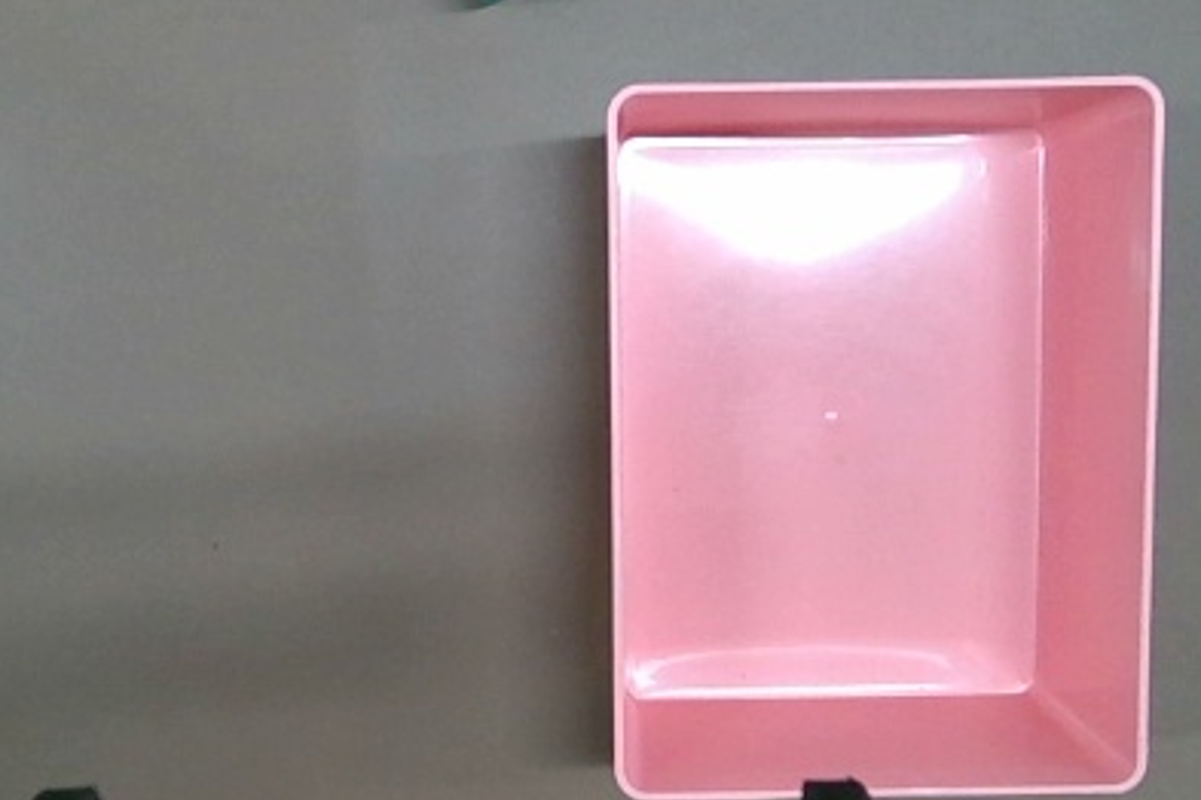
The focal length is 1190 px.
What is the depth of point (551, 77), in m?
0.604
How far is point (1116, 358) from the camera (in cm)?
54.1
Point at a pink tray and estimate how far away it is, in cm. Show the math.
Position in the image: (887, 282)
Opposite edges: (615, 442), (1153, 436)
Apparent size = √((1153 - 615)² + (442 - 436)²) = 538 px
Actual size ≈ 25.2 cm
Distance from the camera = focal length · actual size / apparent size = 1190 · 25.2 / 538 = 55.7 cm
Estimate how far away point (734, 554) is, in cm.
62.4
